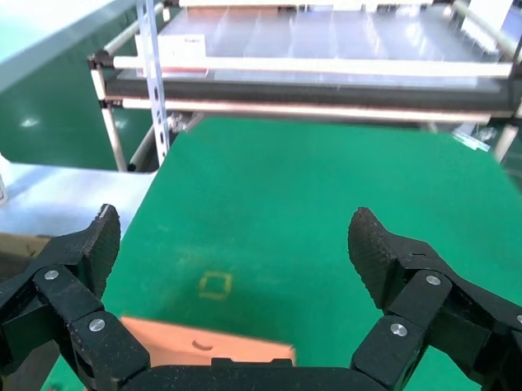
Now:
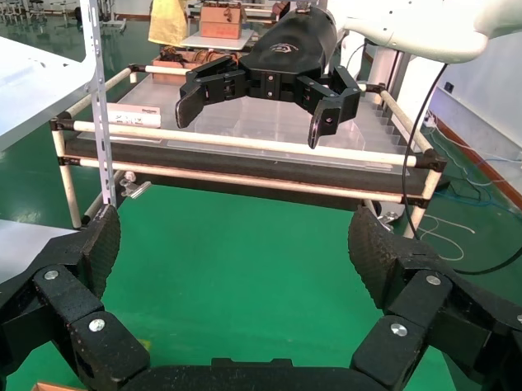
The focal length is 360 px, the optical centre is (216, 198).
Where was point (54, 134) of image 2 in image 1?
[94, 73]
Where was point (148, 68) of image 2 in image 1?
[181, 2]
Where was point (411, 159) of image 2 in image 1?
[505, 70]
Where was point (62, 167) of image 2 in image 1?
[104, 111]
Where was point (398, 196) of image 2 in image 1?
[486, 117]
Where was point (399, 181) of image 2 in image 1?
[487, 99]
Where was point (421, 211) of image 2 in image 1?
[513, 133]
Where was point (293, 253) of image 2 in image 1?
[377, 178]
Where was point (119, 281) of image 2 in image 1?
[187, 215]
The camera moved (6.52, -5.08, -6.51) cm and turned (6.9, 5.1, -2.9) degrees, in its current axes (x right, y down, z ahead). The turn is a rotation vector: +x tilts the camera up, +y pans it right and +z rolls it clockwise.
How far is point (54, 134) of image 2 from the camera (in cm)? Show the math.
Same point in image 1: (94, 73)
Lens distortion: small
Corrected for the turn = (94, 73) rotated by (-6.9, -5.1, 2.9) degrees = (68, 110)
Parallax in y = 110 - 134 = -24 px
Pixels from centre = 110 - 198 = -88 px
Depth = (focal length * move down - pixels from centre * move ahead) / parallax = (360 * (-5.08) - (-88) * (-6.51)) / (-24) = (-1828.8 - 572.88) / (-24) = -2401.68 / (-24) = 100.1 cm
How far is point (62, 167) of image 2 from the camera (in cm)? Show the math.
Same point in image 1: (104, 111)
Lens distortion: small
Corrected for the turn = (104, 111) rotated by (-6.9, -5.1, 2.9) degrees = (74, 147)
Parallax in y = 147 - 167 = -20 px
Pixels from centre = 147 - 198 = -51 px
Depth = (focal length * move down - pixels from centre * move ahead) / parallax = (360 * (-5.08) - (-51) * (-6.51)) / (-20) = (-1828.8 - 332.01) / (-20) = -2160.81 / (-20) = 108.0 cm
